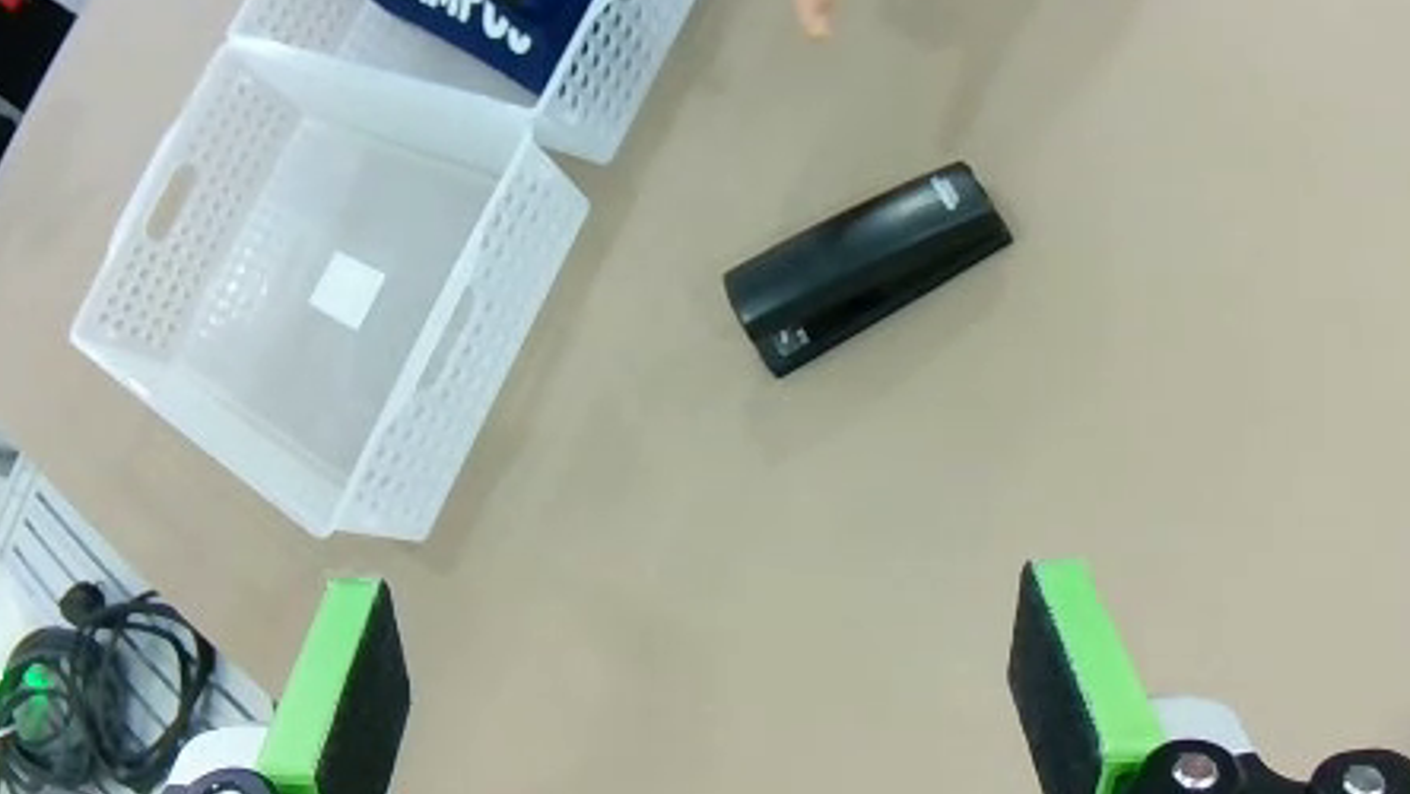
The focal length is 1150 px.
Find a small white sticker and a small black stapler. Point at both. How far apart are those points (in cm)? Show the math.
Small white sticker: pixel (347, 287), depth: about 64.7 cm
Small black stapler: pixel (849, 271), depth: about 45.6 cm
Offset in the image plane: about 26.2 cm
Depth offset = 64.7 - 45.6 = 19.1 cm
Distance = sqrt(offset in the image plane^2 + depth offset^2) = sqrt(26.2^2 + 19.1^2) = 32.4 cm
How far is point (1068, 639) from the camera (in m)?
0.126
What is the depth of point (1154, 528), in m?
0.402
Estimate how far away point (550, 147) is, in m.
0.569
